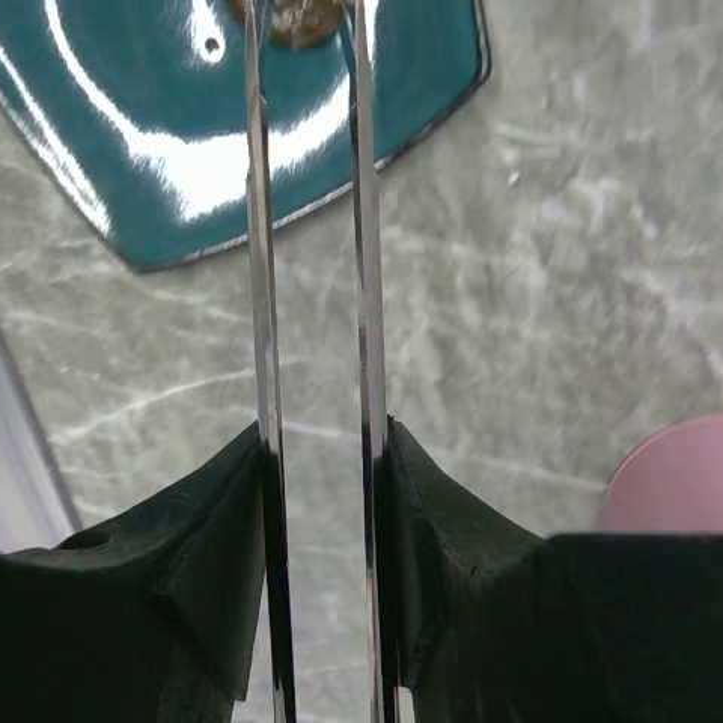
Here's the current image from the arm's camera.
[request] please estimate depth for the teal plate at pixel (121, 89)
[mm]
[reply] 237 mm.
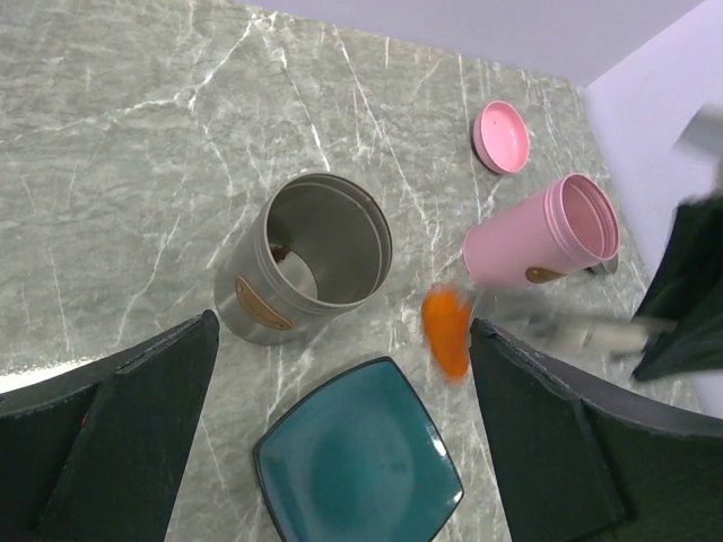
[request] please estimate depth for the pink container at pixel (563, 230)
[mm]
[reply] 473 mm.
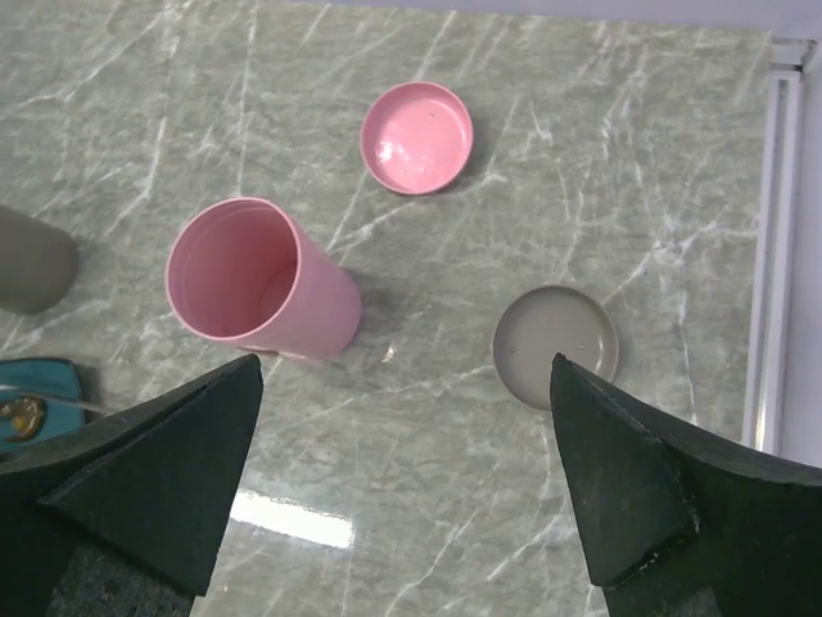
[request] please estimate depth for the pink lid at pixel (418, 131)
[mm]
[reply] 520 mm.
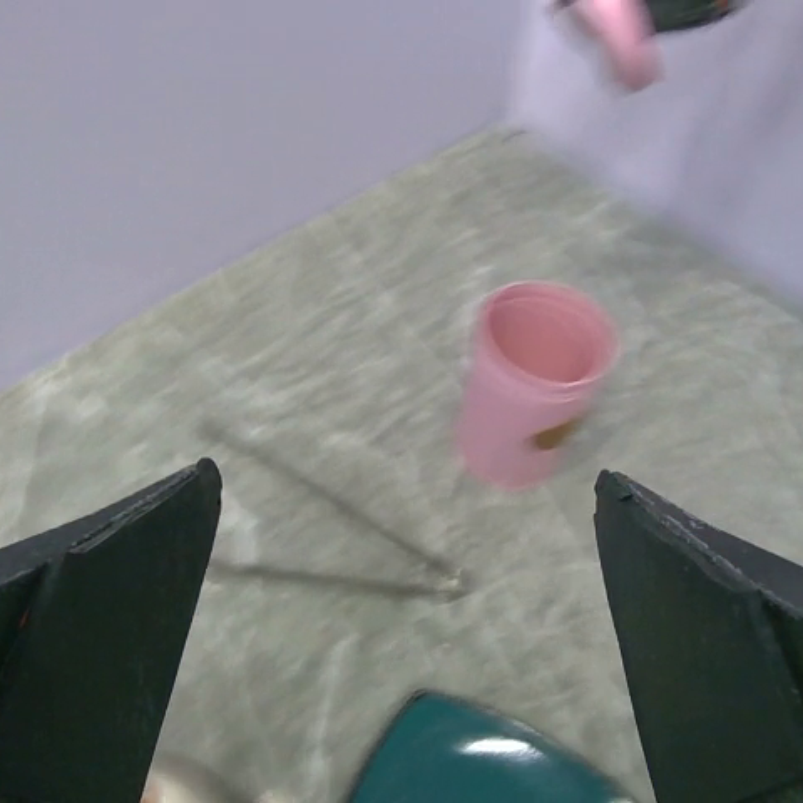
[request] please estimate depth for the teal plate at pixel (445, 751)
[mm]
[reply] 447 mm.
